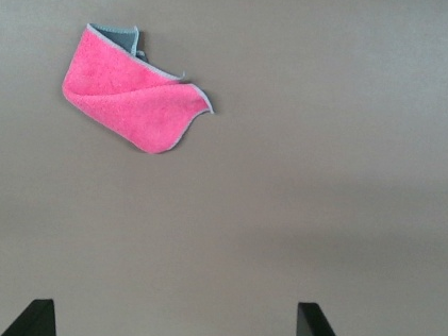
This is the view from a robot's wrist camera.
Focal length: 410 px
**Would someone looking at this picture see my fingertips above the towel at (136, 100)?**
no

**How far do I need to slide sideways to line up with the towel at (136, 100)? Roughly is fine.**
7 cm to the left

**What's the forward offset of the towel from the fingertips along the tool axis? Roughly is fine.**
37 cm

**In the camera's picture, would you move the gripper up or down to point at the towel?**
up

